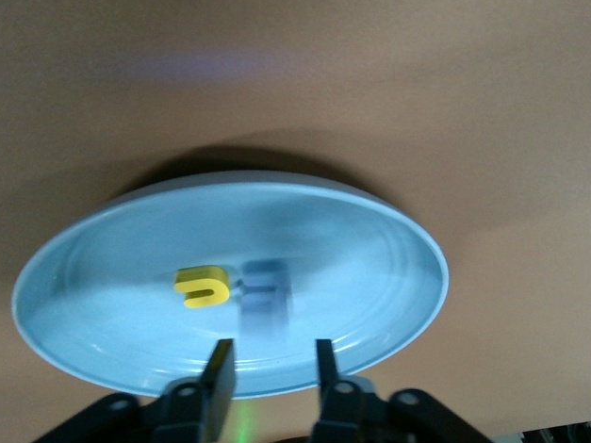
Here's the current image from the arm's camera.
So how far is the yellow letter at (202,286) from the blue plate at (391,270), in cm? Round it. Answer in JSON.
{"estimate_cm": 10}
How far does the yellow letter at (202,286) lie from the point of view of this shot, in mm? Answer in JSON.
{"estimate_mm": 171}
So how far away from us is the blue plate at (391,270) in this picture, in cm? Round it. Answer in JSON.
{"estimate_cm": 19}
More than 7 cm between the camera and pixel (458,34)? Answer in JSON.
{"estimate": true}
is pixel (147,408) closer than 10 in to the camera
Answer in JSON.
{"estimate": true}
